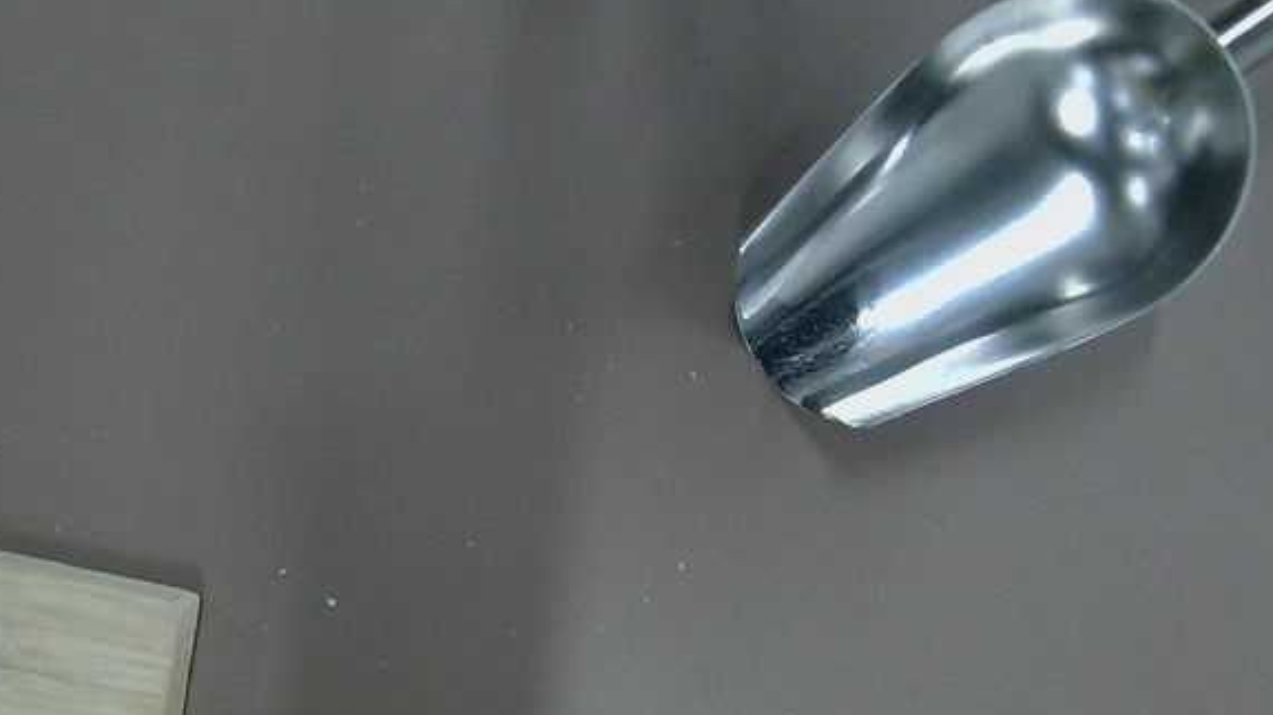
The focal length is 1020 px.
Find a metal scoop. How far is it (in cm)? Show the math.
Position in the image: (986, 200)
Opposite edges: (965, 23), (1091, 337)
Apparent size = sqrt((1091 - 965)^2 + (337 - 23)^2) = 338 px
Physical size ≈ 9.8 cm
Distance = focal length * physical size / apparent size = 1020 * 9.8 / 338 = 29.6 cm
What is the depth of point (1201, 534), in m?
0.320
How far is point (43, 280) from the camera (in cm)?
35.0
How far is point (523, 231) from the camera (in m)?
0.336
